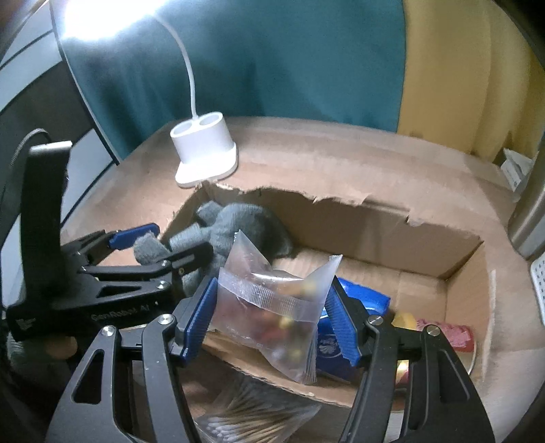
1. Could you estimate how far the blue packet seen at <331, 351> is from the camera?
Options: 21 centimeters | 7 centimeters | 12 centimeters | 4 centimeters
12 centimeters
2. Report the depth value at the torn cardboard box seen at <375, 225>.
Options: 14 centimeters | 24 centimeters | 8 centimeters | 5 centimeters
14 centimeters
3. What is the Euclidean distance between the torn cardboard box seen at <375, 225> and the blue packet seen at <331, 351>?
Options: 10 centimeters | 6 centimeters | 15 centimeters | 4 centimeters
10 centimeters
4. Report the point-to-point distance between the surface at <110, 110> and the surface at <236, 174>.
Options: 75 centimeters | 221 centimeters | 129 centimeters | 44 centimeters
44 centimeters
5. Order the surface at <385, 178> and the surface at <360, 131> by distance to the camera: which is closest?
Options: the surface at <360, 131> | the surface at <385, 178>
the surface at <385, 178>
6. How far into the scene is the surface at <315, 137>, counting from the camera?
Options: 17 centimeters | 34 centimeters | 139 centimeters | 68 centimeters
34 centimeters
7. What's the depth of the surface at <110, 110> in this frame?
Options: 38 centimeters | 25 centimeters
38 centimeters
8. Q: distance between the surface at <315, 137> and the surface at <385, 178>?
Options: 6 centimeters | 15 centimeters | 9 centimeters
15 centimeters
